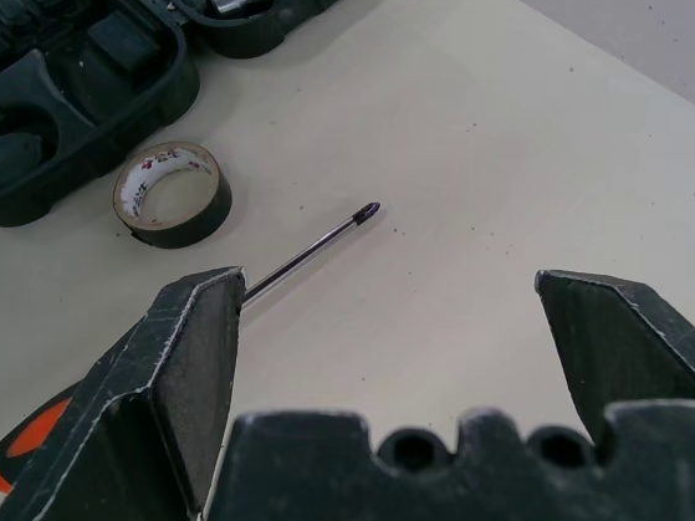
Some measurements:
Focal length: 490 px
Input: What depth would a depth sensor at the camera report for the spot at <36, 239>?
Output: roughly 10.2 in
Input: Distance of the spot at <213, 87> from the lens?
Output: roughly 11.2 in
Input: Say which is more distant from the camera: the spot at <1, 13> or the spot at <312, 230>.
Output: the spot at <1, 13>
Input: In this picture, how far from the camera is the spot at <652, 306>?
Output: roughly 2.8 in
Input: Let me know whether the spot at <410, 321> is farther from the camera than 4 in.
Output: yes
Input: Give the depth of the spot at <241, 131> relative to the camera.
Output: roughly 10.7 in
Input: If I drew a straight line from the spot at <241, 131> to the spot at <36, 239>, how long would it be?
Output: roughly 4.7 in
